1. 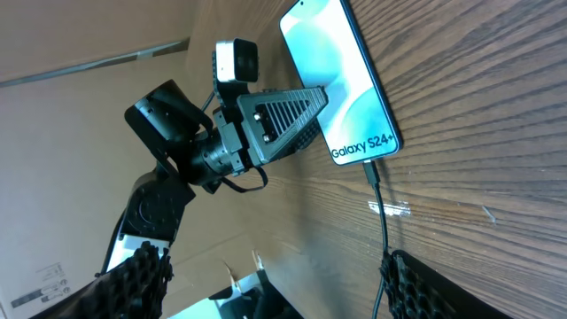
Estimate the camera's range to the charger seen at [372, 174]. 27.2 cm
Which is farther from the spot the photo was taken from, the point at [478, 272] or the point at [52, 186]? the point at [52, 186]
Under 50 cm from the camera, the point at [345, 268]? yes
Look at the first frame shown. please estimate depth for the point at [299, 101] 25.2 cm
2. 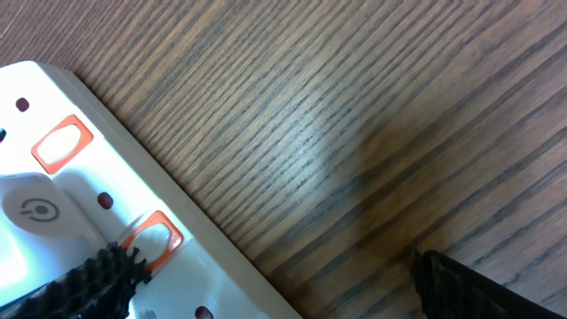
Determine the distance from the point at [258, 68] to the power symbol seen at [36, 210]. 8.8 cm
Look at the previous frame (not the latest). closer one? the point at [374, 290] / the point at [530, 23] the point at [530, 23]
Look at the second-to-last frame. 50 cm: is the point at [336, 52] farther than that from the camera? no
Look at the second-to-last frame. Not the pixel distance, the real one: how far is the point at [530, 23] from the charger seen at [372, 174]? 15.9 cm
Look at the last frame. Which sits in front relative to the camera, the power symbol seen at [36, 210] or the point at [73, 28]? the power symbol seen at [36, 210]
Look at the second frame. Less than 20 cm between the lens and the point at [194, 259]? yes
